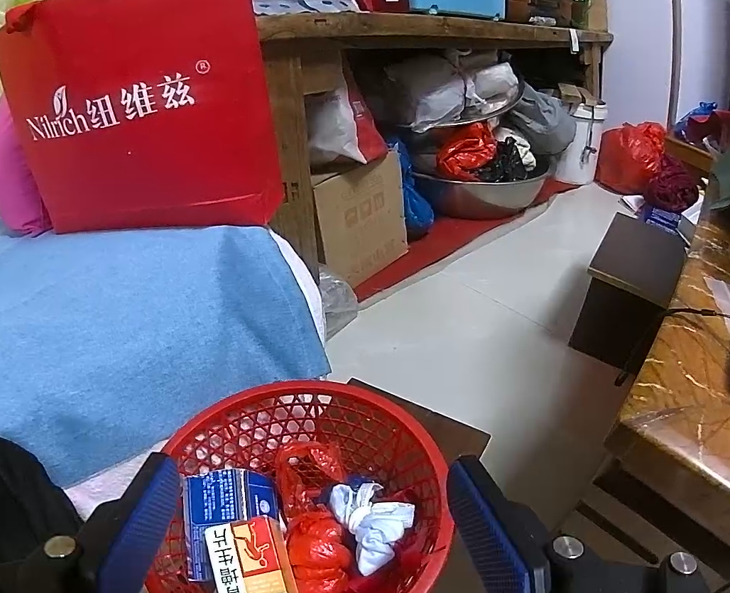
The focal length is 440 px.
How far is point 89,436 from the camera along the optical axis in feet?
0.975

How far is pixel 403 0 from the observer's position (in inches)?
29.85

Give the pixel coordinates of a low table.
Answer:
[713,407]

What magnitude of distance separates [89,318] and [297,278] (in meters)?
0.234

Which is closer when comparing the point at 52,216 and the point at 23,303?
the point at 23,303

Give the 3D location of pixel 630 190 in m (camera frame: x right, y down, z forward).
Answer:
(1.122, -0.463, 1.553)

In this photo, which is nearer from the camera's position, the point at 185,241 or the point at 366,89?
the point at 185,241

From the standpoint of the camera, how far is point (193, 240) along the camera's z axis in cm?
46.5

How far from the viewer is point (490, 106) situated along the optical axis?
3.878ft

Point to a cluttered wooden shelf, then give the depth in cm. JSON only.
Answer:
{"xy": [429, 28], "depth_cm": 80.4}

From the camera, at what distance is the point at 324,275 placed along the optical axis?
0.953m

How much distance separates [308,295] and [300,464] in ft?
0.702

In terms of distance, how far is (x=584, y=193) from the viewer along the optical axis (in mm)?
1596

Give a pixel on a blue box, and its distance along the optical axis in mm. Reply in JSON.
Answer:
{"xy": [231, 500], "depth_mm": 312}

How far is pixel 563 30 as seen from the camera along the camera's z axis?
3.999ft

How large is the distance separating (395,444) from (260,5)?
67.2cm

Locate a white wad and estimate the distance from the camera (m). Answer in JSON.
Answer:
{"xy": [372, 521], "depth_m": 0.284}

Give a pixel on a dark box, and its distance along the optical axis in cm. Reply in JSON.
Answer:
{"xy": [635, 280], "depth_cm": 74.8}

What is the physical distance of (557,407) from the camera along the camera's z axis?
30.51 inches

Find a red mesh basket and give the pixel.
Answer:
[302, 397]

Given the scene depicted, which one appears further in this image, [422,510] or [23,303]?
[23,303]

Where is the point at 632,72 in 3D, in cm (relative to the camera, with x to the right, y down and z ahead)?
(132.5, -110.9, 162.7)

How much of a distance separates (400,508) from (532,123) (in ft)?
4.464
